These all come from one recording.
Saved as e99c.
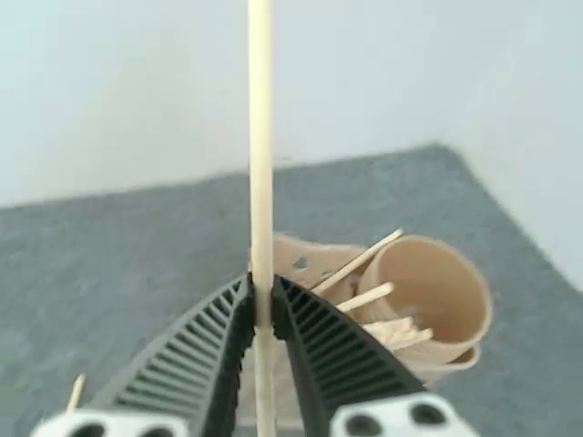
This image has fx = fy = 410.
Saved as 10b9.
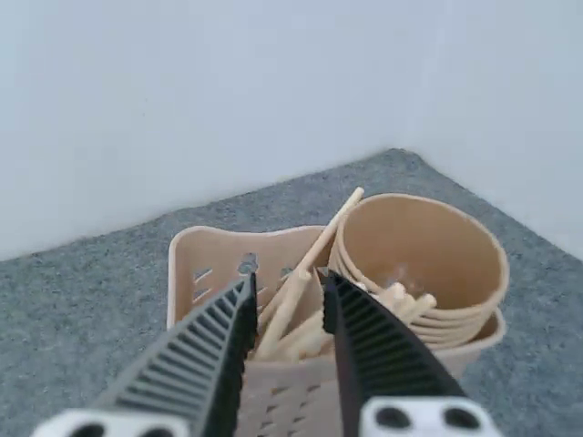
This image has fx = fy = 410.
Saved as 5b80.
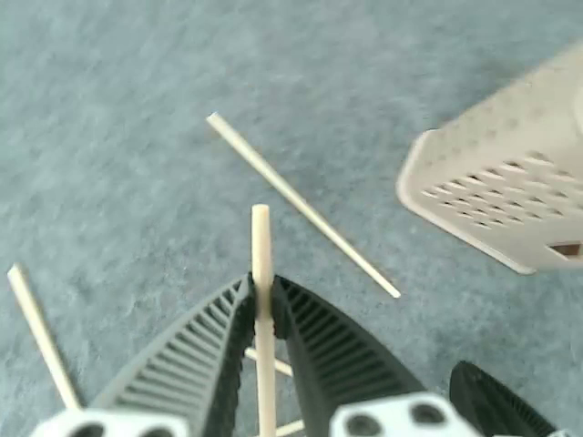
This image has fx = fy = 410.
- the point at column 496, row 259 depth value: 0.347 meters
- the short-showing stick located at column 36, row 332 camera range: 0.252 meters
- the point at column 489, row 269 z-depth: 0.344 meters
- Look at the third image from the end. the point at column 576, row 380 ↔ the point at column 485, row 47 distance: 0.431 meters
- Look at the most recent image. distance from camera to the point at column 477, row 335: 0.332 meters
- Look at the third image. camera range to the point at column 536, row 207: 0.250 meters
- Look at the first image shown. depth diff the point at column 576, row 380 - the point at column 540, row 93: -0.105 meters
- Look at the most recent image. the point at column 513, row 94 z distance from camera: 0.239 meters
